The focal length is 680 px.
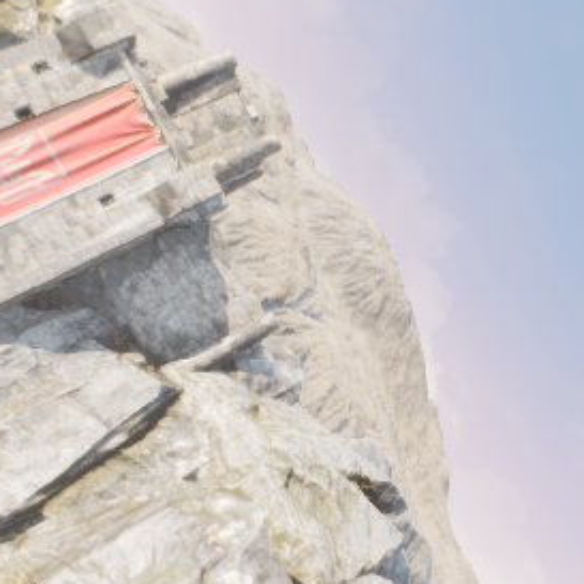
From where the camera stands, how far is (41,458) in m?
27.9

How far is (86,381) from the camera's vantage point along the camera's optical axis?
30.9 m

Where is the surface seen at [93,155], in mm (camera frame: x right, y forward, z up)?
(-8324, 31242, 5668)

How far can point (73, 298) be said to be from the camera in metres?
33.5

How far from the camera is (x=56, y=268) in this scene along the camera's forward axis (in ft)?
100

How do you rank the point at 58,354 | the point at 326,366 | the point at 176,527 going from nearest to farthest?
the point at 176,527
the point at 58,354
the point at 326,366

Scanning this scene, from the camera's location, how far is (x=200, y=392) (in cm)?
3256

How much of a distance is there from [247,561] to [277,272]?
51.1m

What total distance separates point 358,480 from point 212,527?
10.9 metres

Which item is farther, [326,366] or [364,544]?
[326,366]

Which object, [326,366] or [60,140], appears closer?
[60,140]

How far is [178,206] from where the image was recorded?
31437 millimetres

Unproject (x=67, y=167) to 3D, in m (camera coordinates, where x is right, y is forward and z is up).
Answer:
(-9.31, 30.94, 5.05)

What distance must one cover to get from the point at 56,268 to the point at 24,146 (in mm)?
5127

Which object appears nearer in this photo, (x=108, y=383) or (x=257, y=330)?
(x=108, y=383)

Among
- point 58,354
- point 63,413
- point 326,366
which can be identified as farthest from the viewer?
point 326,366

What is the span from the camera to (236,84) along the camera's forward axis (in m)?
38.3

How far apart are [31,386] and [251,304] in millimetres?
10783

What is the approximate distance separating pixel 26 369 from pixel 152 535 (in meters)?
10.0

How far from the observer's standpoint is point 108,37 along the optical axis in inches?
1238

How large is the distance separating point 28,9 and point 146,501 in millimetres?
22643

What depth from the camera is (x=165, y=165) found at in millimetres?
31915

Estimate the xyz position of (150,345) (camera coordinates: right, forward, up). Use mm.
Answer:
(-6644, 33965, -2764)
